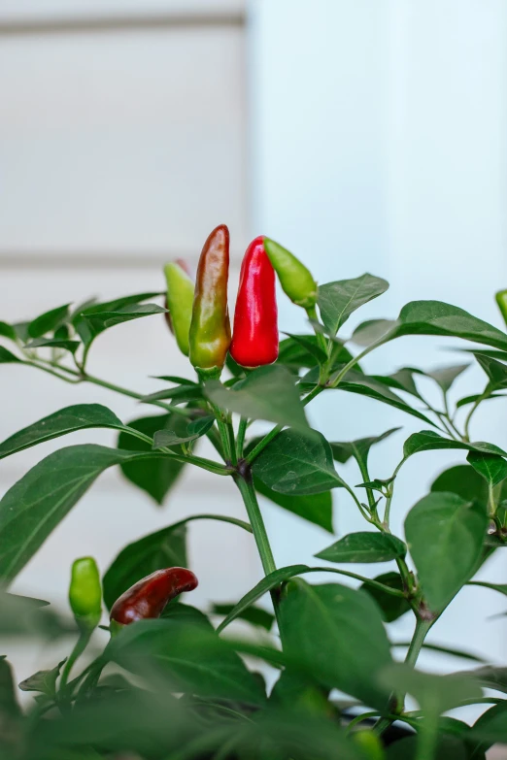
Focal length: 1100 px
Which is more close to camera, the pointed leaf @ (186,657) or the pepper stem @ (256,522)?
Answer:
From the camera's viewpoint, the closer of the pointed leaf @ (186,657) and the pepper stem @ (256,522) is the pointed leaf.
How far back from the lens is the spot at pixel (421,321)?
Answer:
The estimated depth of the spot at pixel (421,321) from the camera is 32.5 centimeters.
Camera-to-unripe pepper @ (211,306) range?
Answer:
The unripe pepper @ (211,306) lies at roughly 35.4 centimeters from the camera.
